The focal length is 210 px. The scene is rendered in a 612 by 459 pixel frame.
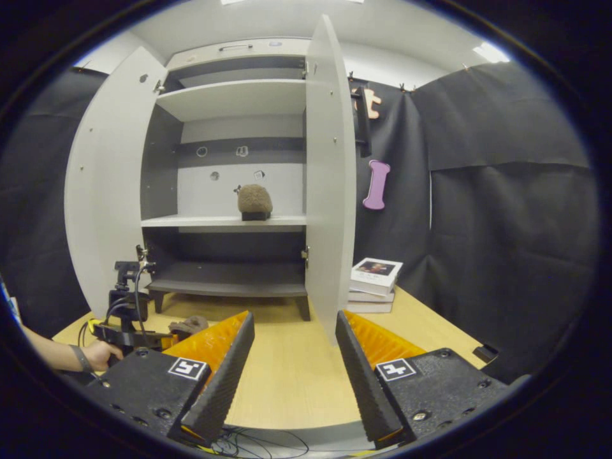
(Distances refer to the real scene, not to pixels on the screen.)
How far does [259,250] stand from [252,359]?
0.45 metres

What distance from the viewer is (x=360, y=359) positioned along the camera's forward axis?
0.08 meters

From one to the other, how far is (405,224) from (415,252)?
205mm

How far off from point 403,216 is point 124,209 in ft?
3.97

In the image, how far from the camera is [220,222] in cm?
45.2

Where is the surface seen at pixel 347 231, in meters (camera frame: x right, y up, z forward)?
(0.051, -0.002, 0.243)

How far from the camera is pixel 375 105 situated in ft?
3.07

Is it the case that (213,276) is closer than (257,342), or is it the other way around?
(257,342)

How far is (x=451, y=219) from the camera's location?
0.89 m

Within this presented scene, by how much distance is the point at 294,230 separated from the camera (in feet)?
2.37

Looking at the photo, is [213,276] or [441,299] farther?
[441,299]

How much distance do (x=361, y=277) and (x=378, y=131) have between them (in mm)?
882

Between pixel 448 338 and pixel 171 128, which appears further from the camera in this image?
pixel 171 128

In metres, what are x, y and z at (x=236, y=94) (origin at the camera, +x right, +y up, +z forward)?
(-0.212, 0.490, 0.482)

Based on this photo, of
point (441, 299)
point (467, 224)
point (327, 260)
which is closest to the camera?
point (327, 260)

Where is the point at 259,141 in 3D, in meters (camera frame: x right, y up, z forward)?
(-0.172, 0.386, 0.699)

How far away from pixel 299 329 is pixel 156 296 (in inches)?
17.19

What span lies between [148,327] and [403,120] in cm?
158.7

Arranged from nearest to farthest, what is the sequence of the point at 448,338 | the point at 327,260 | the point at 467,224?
the point at 327,260
the point at 448,338
the point at 467,224

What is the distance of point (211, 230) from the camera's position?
684 mm

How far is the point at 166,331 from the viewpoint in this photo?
381 mm

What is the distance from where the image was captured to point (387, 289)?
607 mm

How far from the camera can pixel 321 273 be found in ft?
1.14
